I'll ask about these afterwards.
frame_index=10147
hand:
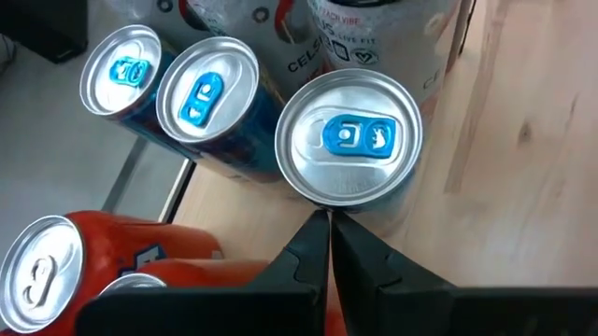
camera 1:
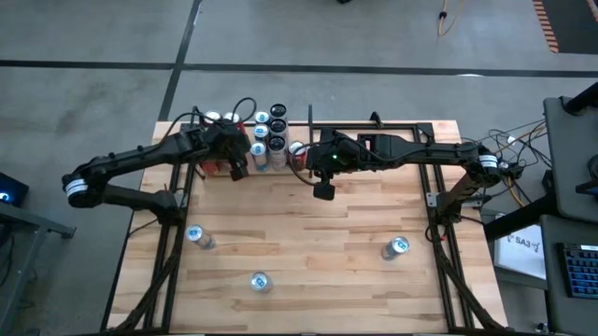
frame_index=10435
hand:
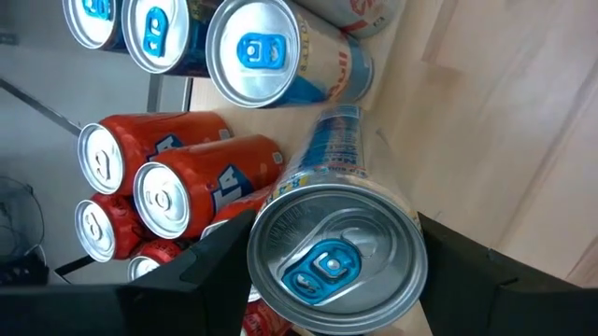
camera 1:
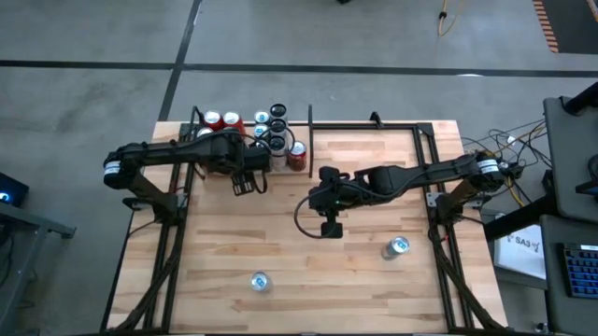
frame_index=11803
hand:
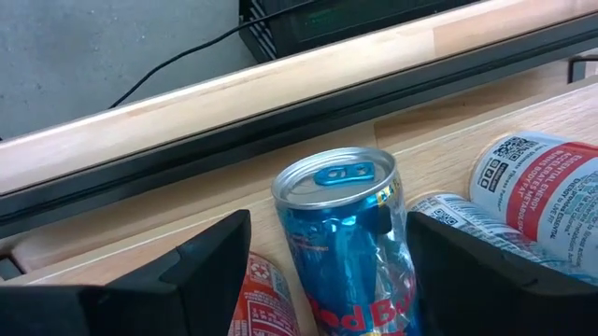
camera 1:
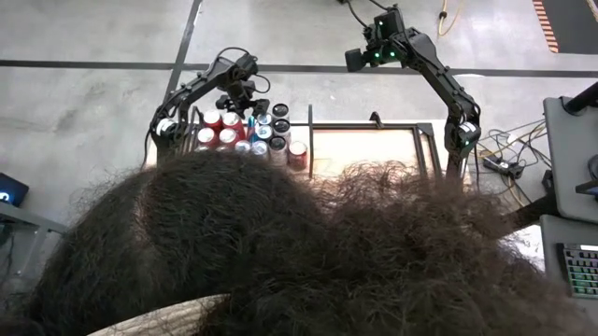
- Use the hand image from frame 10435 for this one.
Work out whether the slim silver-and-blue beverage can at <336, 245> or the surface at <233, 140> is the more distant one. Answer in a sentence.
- Comparing the slim silver-and-blue beverage can at <336, 245> with the surface at <233, 140>, the object at greater depth is the surface at <233, 140>.
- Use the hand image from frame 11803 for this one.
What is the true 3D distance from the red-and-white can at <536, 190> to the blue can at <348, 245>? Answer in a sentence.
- A straight line from the red-and-white can at <536, 190> to the blue can at <348, 245> would be 90mm long.
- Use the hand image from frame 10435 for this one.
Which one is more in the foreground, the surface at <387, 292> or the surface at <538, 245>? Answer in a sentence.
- Comparing the surface at <387, 292> and the surface at <538, 245>, the smaller distance from the camera belongs to the surface at <387, 292>.
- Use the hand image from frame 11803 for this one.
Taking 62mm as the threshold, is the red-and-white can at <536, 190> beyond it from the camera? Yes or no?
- Yes.
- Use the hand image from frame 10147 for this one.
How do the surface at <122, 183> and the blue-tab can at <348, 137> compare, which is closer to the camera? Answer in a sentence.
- The nearer to the camera, of the surface at <122, 183> and the blue-tab can at <348, 137>, is the blue-tab can at <348, 137>.
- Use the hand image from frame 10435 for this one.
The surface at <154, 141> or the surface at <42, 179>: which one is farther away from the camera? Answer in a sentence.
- Comparing the surface at <42, 179> and the surface at <154, 141>, the more distant object is the surface at <42, 179>.
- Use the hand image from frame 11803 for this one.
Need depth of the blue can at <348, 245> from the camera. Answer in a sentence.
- In camera coordinates, the blue can at <348, 245> has a depth of 106mm.
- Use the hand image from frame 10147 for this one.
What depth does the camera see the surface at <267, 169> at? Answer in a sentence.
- Relative to the camera, the surface at <267, 169> sits at a depth of 161mm.
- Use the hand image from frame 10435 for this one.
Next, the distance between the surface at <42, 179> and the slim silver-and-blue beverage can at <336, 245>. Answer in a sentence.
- The segment joining the surface at <42, 179> and the slim silver-and-blue beverage can at <336, 245> has a length of 3055mm.
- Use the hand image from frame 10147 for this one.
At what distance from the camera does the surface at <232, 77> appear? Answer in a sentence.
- The distance between the lens and the surface at <232, 77> is 129mm.
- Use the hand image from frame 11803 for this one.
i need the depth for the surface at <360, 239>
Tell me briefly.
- The scene depth at the surface at <360, 239> is 106mm.
